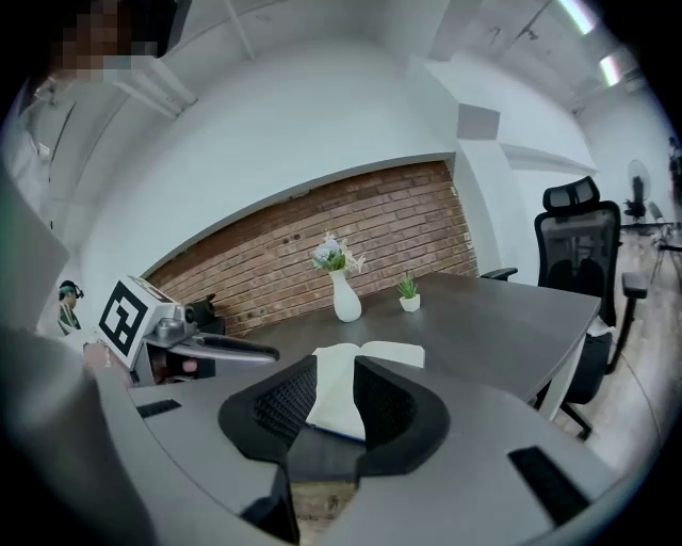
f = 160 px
the book at column 390, row 352 depth value:
12.5 inches.
camera proximity the surface at column 422, row 306 vs the surface at column 240, row 185:
The surface at column 422, row 306.
distance between the surface at column 240, row 185 and the book at column 390, row 352:
41.1 inches.
depth of the surface at column 447, row 243:
34.7 inches.
distance camera to the surface at column 382, row 137:
28.1 inches.
estimated depth of the surface at column 333, row 302:
36.5 inches.
the surface at column 338, row 408 range from camera:
8.2 inches.
